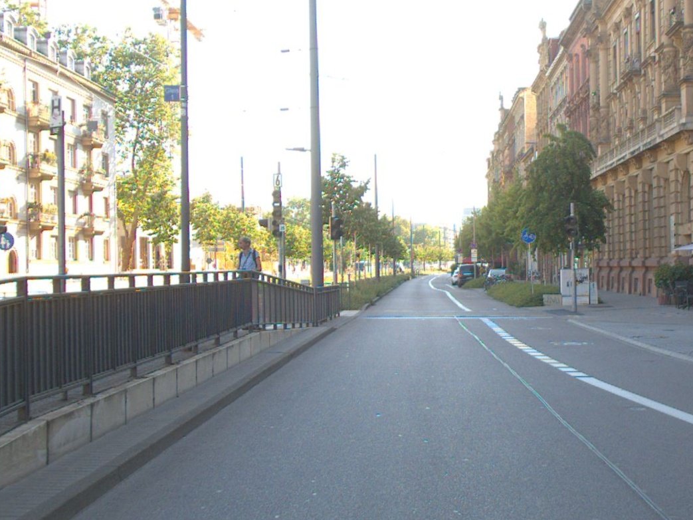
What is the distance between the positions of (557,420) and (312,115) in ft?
67.4

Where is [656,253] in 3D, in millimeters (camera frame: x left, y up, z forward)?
(-13647, 272, 46367)

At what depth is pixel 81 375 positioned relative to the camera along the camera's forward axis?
8927 millimetres

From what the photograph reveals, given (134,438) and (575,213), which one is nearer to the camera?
(134,438)

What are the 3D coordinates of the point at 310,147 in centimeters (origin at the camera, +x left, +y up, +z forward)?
(98, 297, 3013)

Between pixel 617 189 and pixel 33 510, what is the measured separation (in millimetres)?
50828

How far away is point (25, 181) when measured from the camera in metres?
70.2

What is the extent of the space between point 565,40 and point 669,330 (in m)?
53.8

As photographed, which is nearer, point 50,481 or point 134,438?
point 50,481

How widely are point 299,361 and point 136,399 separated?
7.27m

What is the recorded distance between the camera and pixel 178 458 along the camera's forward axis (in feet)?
28.3

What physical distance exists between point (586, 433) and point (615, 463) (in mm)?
1248

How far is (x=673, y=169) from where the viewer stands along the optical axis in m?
42.5

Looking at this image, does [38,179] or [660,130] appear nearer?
[660,130]

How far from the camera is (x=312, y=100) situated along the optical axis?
3015cm

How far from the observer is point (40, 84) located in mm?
73259

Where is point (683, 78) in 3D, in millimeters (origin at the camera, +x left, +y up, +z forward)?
(-12494, 6449, 38956)

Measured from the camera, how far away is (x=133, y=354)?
10414 millimetres

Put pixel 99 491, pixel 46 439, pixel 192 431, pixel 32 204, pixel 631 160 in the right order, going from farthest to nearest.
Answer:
pixel 32 204, pixel 631 160, pixel 192 431, pixel 46 439, pixel 99 491

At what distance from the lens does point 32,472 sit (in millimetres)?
7398

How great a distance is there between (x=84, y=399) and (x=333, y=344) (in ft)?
41.2

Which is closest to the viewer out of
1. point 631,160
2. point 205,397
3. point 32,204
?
point 205,397

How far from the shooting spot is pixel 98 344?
30.8 ft
